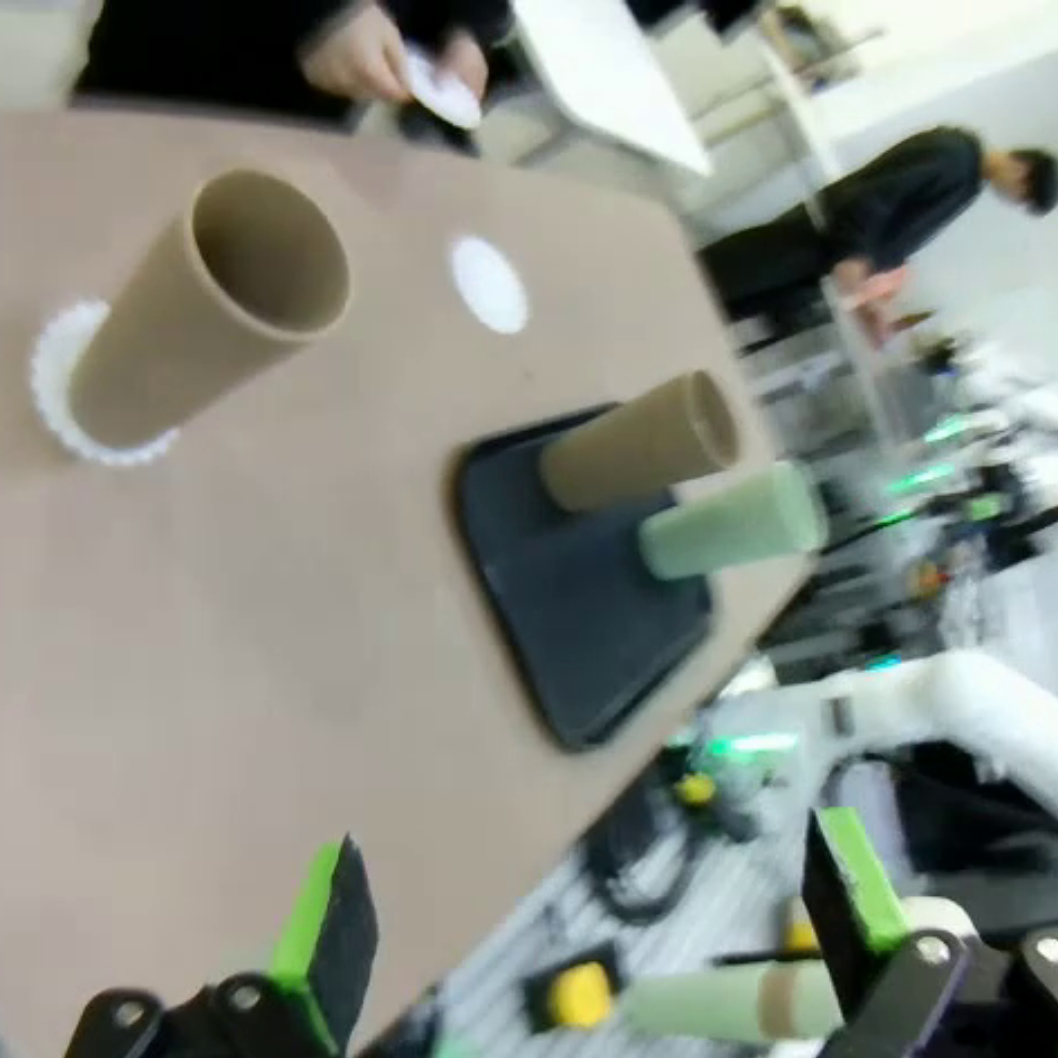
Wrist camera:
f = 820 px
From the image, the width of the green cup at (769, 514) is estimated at 70 mm.
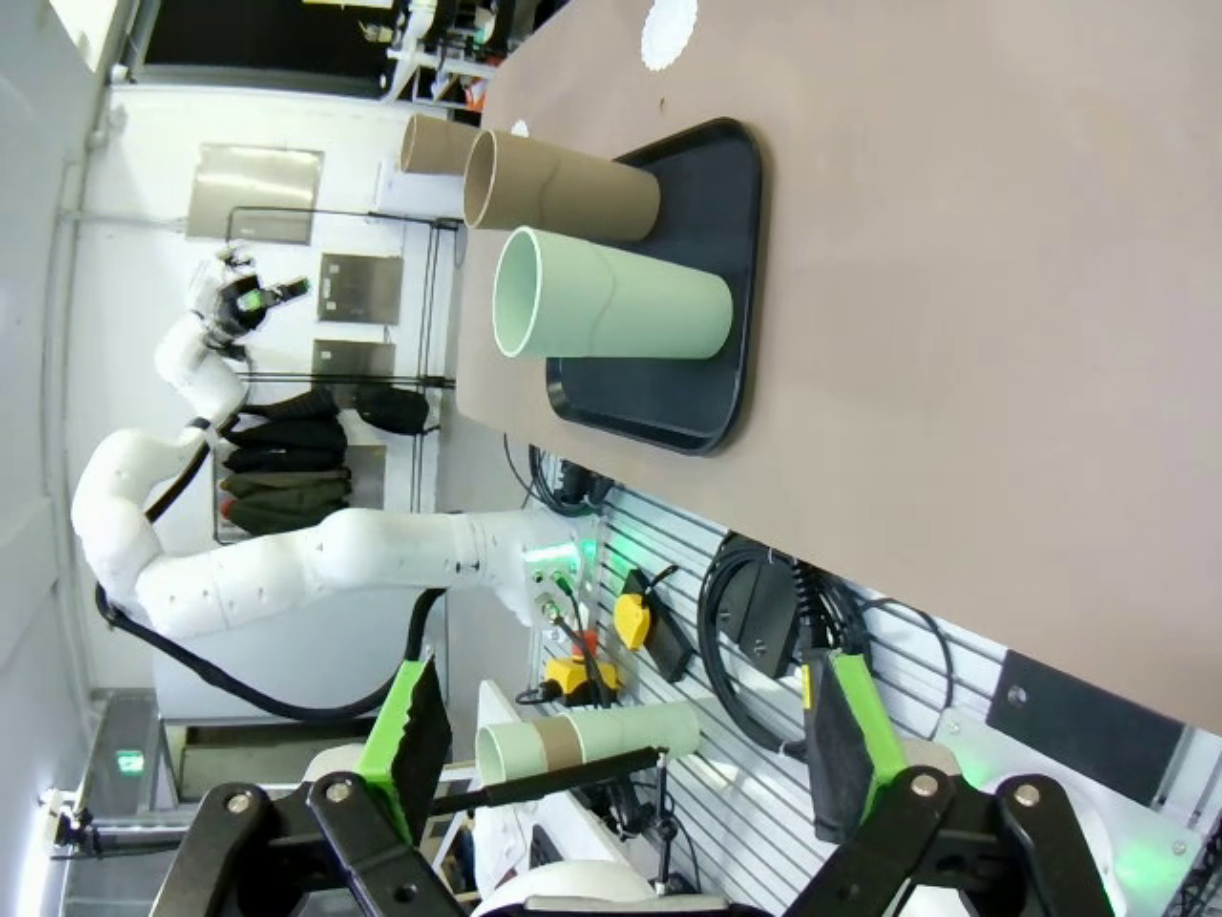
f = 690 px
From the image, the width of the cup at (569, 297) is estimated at 74 mm.
